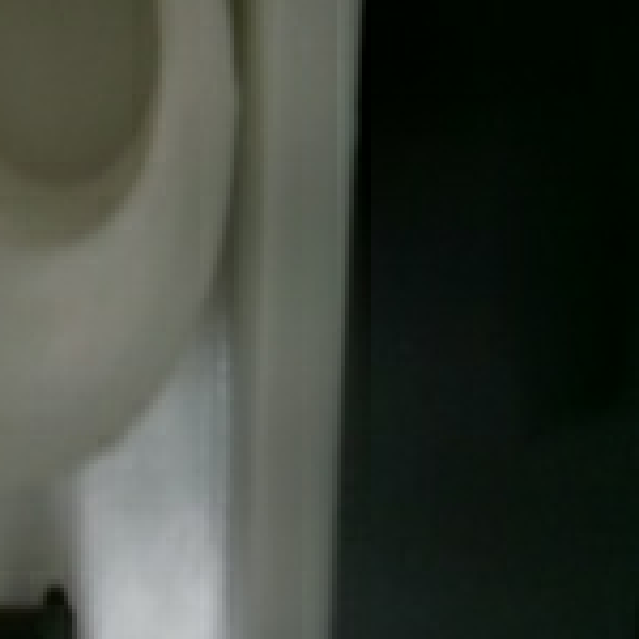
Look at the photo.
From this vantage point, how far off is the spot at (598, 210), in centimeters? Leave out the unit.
9.9
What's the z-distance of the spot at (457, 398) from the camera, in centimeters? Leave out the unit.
10.2
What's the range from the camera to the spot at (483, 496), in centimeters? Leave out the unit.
10.7
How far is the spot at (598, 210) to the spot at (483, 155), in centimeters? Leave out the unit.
1.9
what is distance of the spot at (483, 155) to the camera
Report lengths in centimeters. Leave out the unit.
9.4
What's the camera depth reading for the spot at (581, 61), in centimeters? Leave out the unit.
9.4
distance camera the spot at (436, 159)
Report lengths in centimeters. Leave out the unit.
9.3
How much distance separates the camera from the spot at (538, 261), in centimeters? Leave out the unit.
9.9
